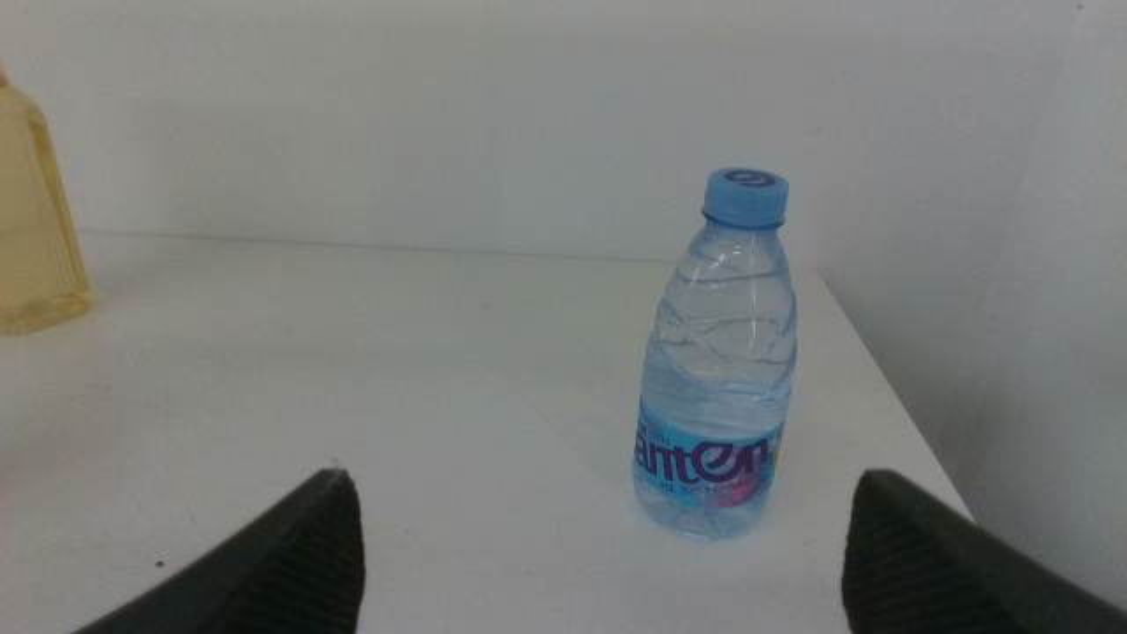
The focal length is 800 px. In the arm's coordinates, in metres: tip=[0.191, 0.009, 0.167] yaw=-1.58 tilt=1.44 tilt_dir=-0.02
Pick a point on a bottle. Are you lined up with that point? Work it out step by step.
Bottle: pixel (722, 349)
Going straight down, the gripper lands: below the picture
Error right in the picture ≈ 0.064 m
Error up in the picture ≈ 0.194 m
Picture right, in the arm's axes = (cos(yaw), sin(yaw)) = (cos(-1.58), sin(-1.58)) = (-0.009, -1.000)
Picture up, in the arm's axes = (-sin(yaw), cos(yaw)) = (1.000, -0.009)
Move = error right * picture right + error up * picture up = 0.064 * (-0.009, -1.000) + 0.194 * (1.000, -0.009) = (0.193, -0.066) m
Target = tip + move = (0.191, 0.009) + (0.193, -0.066) = (0.384, -0.057) m
Distance to move = sqrt(0.193^2 + (-0.066)^2) = 0.204 m
Lined up (within 0.02 m)? 0.204 >= 0.02, so no
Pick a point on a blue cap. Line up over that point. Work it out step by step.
Blue cap: pixel (745, 194)
Going straight down, the gripper lands: below the picture
Error right in the picture ≈ 0.062 m
Error up in the picture ≈ 0.202 m
Picture right, in the arm's axes = (cos(yaw), sin(yaw)) = (cos(-1.58), sin(-1.58)) = (-0.009, -1.000)
Picture up, in the arm's axes = (-sin(yaw), cos(yaw)) = (1.000, -0.009)
Move = error right * picture right + error up * picture up = 0.062 * (-0.009, -1.000) + 0.202 * (1.000, -0.009) = (0.201, -0.064) m
Target = tip + move = (0.191, 0.009) + (0.201, -0.064) = (0.392, -0.055) m
Distance to move = sqrt(0.201^2 + (-0.064)^2) = 0.211 m
Lined up before the move (within 0.02 m)? 0.211 >= 0.02, so no
